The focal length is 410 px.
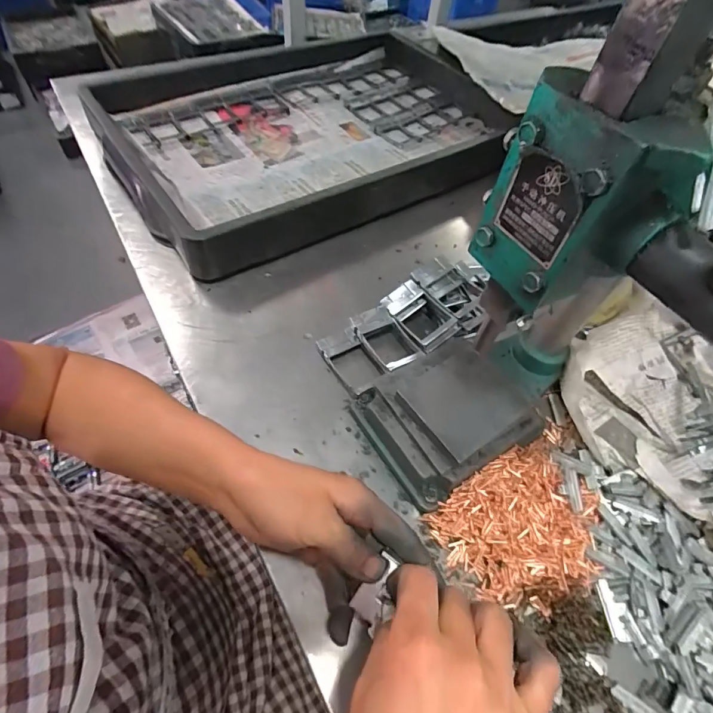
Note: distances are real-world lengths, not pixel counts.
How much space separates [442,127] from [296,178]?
0.850ft

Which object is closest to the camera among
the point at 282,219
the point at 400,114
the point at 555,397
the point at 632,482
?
the point at 632,482

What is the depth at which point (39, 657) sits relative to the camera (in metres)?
0.18

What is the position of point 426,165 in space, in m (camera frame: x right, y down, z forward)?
(0.084, -0.230, 0.497)

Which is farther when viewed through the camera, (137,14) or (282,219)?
(137,14)

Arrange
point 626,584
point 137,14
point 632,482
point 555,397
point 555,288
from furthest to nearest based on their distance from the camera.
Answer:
1. point 137,14
2. point 555,397
3. point 632,482
4. point 626,584
5. point 555,288

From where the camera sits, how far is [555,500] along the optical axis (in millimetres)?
321

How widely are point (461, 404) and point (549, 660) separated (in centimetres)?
16.4

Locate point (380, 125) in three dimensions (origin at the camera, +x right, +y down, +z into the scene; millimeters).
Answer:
(35, -347, 619)

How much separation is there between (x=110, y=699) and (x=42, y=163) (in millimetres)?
1970

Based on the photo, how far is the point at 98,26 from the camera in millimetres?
1854

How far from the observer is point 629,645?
0.27 m

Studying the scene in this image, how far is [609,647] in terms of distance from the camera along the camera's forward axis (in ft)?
0.89

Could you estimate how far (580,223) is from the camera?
17.3cm

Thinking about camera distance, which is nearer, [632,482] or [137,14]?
[632,482]

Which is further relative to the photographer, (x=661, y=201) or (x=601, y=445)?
(x=601, y=445)

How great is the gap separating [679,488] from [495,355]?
6.92 inches

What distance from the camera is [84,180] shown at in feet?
4.92

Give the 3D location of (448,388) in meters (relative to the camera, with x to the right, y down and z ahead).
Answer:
(0.072, 0.025, 0.322)

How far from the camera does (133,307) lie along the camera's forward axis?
28.59 inches

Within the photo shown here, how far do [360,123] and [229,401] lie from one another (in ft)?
1.61

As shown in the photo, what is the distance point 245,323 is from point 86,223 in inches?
55.93

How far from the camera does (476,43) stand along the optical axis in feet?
2.31
